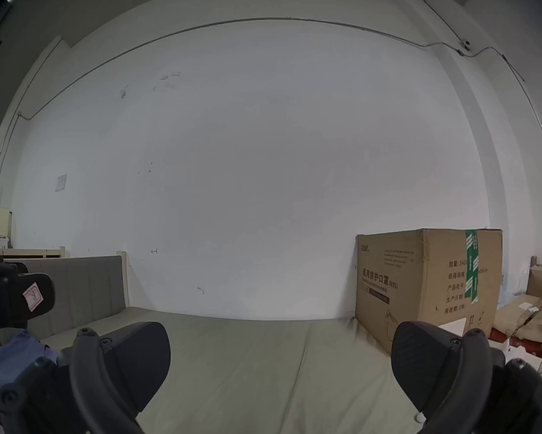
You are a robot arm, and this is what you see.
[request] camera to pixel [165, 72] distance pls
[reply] approx. 138.4 cm
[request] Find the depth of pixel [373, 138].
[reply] approx. 118.6 cm
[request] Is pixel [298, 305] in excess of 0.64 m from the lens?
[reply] yes
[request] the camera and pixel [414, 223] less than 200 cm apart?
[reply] yes
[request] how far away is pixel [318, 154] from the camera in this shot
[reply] approx. 119.1 cm
